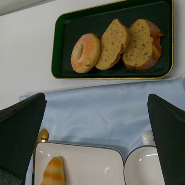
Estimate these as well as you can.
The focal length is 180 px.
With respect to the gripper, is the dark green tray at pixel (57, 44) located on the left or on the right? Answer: left
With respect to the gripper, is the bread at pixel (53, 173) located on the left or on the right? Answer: left
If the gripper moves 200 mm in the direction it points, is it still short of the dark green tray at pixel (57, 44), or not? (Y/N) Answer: Y
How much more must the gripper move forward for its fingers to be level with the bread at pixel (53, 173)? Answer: 0.006 m
